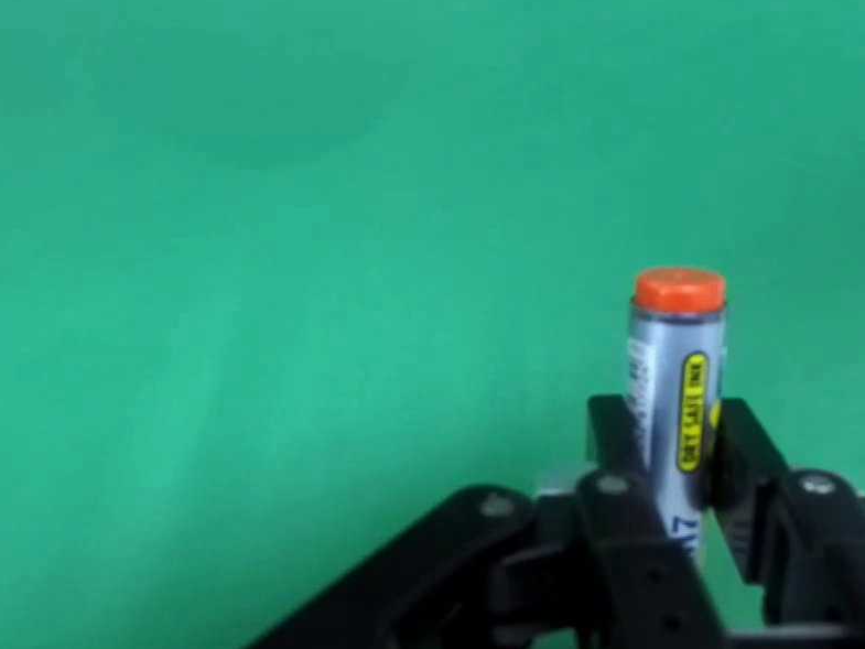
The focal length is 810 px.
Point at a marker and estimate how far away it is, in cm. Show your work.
Pixel: (678, 301)
Edges: (630, 409), (717, 414)
Apparent span = √((717 − 630)² + (414 − 409)²) = 87 px
Physical span ≈ 1.7 cm
Distance from the camera = focal length × physical span / apparent span = 810 × 1.7 / 87 = 15.8 cm
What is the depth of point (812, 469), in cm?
13.2
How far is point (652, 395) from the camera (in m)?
0.154
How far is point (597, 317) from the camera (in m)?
0.345
